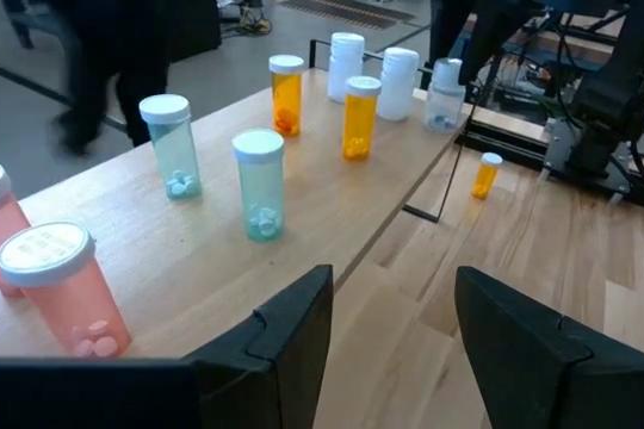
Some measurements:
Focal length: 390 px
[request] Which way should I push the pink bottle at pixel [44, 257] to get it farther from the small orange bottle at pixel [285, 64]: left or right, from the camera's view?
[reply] left
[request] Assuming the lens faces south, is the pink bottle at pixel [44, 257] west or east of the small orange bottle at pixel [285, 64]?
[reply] east
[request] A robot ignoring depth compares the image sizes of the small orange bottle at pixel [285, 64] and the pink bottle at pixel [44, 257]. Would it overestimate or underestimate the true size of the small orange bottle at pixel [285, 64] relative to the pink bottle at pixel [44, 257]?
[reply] underestimate
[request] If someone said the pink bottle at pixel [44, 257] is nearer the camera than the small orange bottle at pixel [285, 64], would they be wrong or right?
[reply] right
